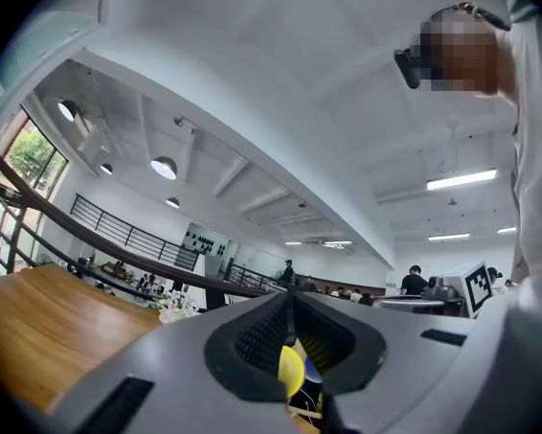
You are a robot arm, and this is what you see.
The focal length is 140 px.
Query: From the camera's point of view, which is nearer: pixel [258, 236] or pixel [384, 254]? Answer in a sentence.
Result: In the comparison between pixel [258, 236] and pixel [384, 254], the closer to the camera is pixel [384, 254].
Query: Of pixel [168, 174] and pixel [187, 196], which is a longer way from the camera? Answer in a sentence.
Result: Out of pixel [168, 174] and pixel [187, 196], the one further from the camera is pixel [187, 196].
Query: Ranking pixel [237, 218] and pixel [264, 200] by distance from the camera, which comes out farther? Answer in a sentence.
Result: Of pixel [237, 218] and pixel [264, 200], the one sitting further away is pixel [237, 218].
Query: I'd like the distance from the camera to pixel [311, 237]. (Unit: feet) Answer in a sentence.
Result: Along the camera's viewing axis, pixel [311, 237] is 20.7ft out.
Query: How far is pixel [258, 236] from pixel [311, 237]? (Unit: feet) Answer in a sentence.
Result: In the real scene, pixel [258, 236] and pixel [311, 237] are separated by 9.4ft, point to point.
